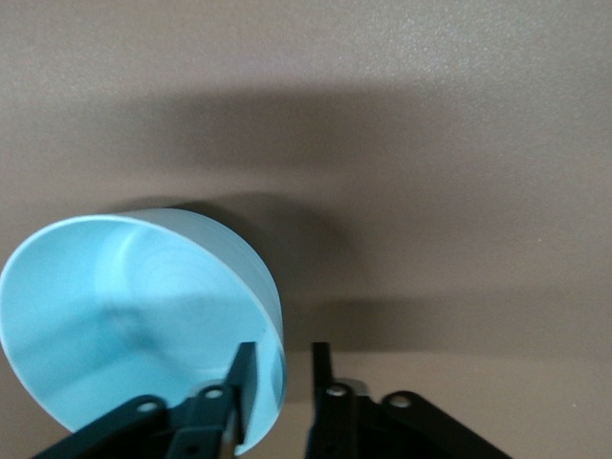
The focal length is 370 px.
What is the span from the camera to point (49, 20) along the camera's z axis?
0.156m

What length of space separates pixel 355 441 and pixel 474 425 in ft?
0.485

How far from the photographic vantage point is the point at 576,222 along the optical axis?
157 millimetres

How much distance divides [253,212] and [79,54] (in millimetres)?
101

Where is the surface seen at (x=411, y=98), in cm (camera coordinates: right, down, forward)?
(4.2, -5.3, 14.9)

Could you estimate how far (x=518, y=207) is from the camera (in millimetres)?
158

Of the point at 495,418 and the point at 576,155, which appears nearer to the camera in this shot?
the point at 576,155

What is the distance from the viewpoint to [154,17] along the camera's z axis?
150 mm

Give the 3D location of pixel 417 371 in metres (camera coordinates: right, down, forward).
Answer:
(0.057, 0.074, 0.193)

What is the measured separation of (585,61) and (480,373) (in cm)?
14.7

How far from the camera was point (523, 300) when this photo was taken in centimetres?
17.2

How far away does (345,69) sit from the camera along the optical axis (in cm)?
14.8

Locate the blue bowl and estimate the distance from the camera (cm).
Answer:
(125, 326), 19.4 cm

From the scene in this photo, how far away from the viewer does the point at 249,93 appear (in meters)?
0.156

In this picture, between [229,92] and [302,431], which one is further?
[302,431]

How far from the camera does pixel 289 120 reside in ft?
0.520

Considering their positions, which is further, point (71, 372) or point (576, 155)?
point (71, 372)

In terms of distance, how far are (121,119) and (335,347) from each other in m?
0.152
